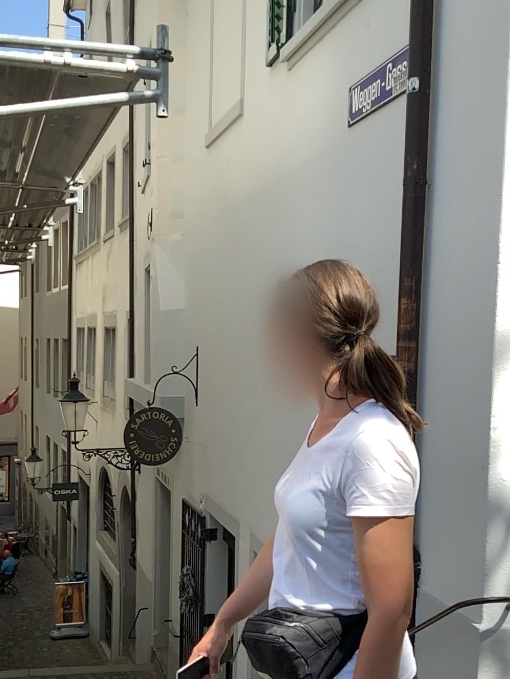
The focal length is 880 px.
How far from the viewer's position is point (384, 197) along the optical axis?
4392mm

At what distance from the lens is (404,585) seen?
141cm

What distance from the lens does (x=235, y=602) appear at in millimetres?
1898

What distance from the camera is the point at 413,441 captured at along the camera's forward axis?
4.75ft

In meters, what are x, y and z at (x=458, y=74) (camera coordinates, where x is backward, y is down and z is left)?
(-3.71, -1.08, -0.83)

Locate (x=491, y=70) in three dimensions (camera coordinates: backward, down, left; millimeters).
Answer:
(-3474, -1028, -905)

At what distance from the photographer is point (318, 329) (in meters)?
1.57

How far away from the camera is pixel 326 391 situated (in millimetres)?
1612

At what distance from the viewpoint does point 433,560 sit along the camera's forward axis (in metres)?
3.78

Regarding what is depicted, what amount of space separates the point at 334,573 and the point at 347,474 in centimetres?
18

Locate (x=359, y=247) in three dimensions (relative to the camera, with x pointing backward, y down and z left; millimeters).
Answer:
(-4495, -462, -526)

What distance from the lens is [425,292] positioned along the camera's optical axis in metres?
3.86

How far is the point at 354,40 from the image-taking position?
463 cm
